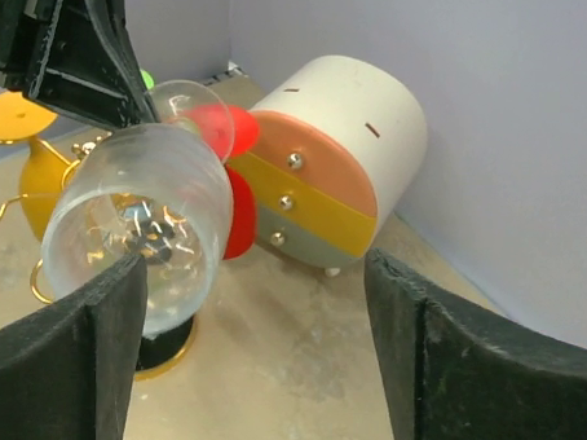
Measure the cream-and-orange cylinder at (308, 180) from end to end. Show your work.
Actual span ~ 27.7 cm
Endpoints: (270, 242), (379, 69)
Span in pixels = sqrt((379 - 270)**2 + (242 - 69)**2) = 204 px
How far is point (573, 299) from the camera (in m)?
0.652
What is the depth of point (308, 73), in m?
0.675
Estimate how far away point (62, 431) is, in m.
0.086
